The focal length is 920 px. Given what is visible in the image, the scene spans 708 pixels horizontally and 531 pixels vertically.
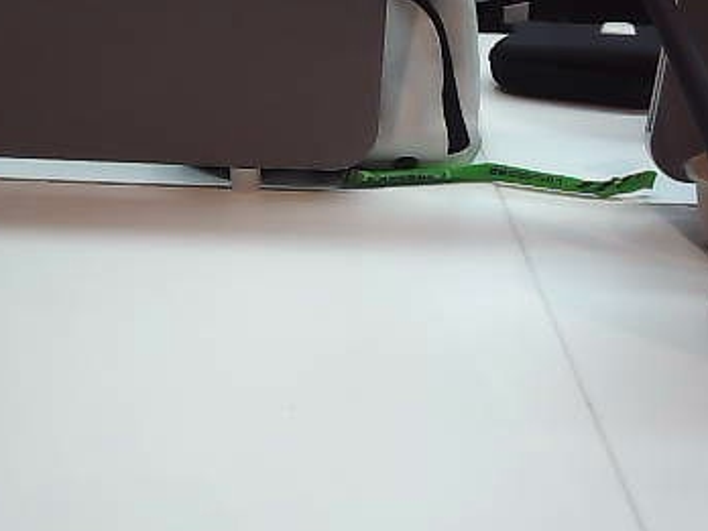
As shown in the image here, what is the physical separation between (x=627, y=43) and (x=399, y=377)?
0.682 metres

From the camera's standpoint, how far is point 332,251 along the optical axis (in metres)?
0.621

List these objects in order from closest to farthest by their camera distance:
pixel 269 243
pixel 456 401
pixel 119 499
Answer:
pixel 119 499
pixel 456 401
pixel 269 243

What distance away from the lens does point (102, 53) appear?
668 millimetres

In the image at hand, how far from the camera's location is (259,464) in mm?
401

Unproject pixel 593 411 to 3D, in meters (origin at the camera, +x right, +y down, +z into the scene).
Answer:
(0.115, 0.071, 0.459)

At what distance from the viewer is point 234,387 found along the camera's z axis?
0.456 metres

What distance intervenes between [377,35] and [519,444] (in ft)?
1.149

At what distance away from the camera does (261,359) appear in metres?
0.483

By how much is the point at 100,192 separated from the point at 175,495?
378 millimetres

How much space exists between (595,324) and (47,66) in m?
0.425

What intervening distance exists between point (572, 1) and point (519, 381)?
2973 millimetres

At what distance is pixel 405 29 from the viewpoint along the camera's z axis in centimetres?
73.9

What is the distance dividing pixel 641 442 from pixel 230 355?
0.205m

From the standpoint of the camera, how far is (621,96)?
1.013m

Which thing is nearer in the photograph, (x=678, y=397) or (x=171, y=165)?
(x=678, y=397)

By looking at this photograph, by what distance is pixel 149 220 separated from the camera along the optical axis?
65.4 cm

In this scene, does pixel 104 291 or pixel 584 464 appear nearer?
pixel 584 464

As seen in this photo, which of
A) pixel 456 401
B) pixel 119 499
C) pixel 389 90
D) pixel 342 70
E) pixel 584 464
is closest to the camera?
pixel 119 499

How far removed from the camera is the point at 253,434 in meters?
0.420

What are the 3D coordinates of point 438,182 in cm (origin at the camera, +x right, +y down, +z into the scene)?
(6.8, -6.8, 76.4)

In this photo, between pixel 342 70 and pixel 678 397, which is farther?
pixel 342 70

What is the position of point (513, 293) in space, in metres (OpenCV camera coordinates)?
(0.097, 0.018, 0.576)
